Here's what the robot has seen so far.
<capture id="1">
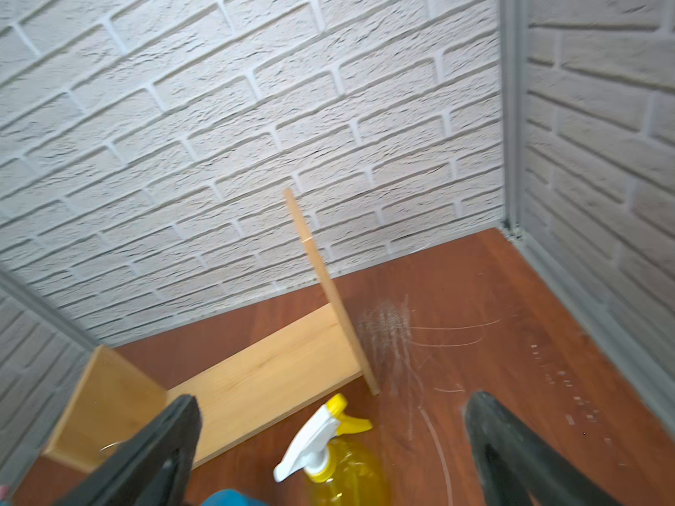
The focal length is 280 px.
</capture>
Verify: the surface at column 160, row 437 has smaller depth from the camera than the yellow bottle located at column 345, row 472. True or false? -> true
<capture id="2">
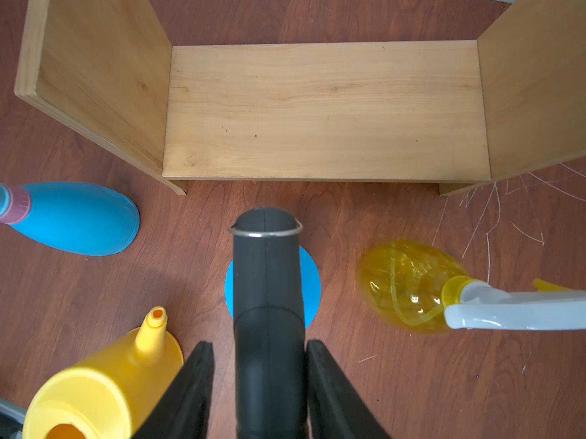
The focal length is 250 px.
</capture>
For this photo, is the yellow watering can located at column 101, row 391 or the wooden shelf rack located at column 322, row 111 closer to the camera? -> The yellow watering can is nearer.
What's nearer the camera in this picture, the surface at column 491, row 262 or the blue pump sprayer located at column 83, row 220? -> The blue pump sprayer located at column 83, row 220, by the look of it.
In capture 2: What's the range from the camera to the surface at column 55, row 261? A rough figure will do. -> Roughly 31 cm from the viewpoint.
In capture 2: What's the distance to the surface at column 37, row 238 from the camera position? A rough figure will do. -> That's 21 cm.
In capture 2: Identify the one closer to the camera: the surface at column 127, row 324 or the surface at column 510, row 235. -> The surface at column 127, row 324, by the look of it.
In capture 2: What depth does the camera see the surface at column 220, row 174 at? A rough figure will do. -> Estimated at 26 cm.
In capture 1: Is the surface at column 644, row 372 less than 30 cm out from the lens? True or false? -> false
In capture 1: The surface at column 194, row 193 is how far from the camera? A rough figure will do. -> Somewhere near 59 cm.
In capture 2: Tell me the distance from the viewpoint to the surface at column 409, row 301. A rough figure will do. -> It's 25 cm away.
